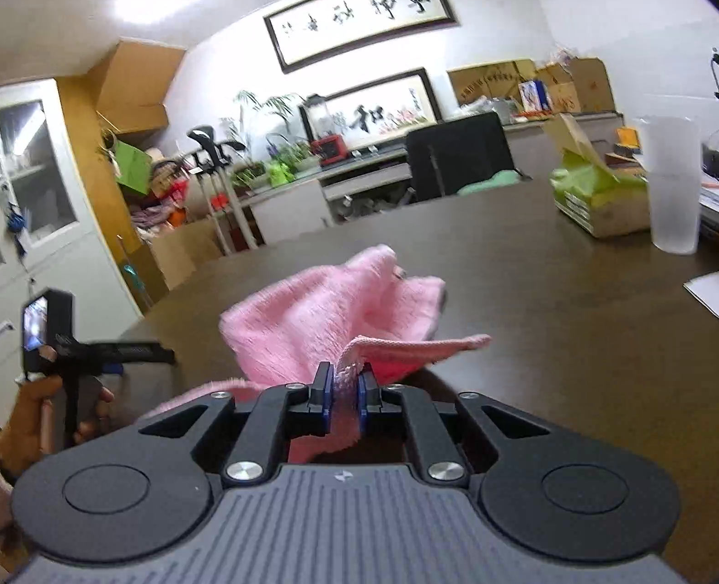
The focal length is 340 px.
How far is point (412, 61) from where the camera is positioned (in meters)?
1.817

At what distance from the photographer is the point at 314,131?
2.057 metres

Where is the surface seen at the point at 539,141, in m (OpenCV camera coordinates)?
(1.110, -0.922, 1.739)

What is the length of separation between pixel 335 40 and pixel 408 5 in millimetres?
575

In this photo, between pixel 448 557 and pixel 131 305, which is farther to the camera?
pixel 131 305

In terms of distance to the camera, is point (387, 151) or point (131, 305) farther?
point (387, 151)

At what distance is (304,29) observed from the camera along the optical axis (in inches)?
73.91

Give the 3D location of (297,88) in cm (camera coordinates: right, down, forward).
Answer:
(-44.3, -148.4, 213.2)

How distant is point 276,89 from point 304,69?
0.280 metres

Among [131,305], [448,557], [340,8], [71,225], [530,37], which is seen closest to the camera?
[448,557]

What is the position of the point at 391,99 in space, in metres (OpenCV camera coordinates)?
(0.216, -1.266, 1.979)

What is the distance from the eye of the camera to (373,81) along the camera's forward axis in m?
1.953

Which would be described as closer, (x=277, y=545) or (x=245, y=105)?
(x=277, y=545)

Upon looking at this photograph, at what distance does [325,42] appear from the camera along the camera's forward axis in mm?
1912

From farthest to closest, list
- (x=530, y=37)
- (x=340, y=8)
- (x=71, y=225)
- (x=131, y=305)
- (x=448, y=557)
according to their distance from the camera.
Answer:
(x=340, y=8) → (x=530, y=37) → (x=131, y=305) → (x=71, y=225) → (x=448, y=557)

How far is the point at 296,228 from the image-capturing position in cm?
197.0

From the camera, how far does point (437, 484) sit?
54mm

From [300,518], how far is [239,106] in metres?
2.796

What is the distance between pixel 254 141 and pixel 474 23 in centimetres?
184.5

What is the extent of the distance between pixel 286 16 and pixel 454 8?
1.194m

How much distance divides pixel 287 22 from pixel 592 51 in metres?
2.110

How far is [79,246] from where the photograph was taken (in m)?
0.906

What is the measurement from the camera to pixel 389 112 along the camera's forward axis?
6.626 feet
